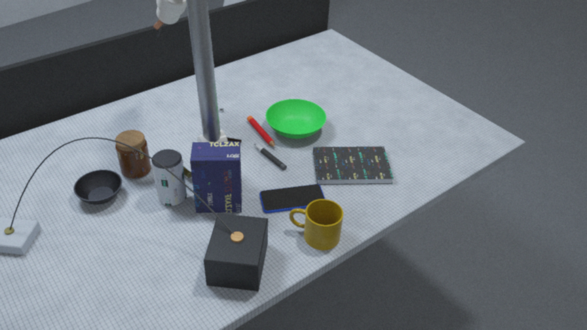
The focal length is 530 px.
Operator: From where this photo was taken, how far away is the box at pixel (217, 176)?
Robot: 1.14 m.
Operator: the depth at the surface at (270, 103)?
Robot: 1.55 m.
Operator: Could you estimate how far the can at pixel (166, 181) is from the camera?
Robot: 1.16 m.
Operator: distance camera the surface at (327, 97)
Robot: 1.59 m.
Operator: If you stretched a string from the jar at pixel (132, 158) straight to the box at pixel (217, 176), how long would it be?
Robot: 0.24 m.
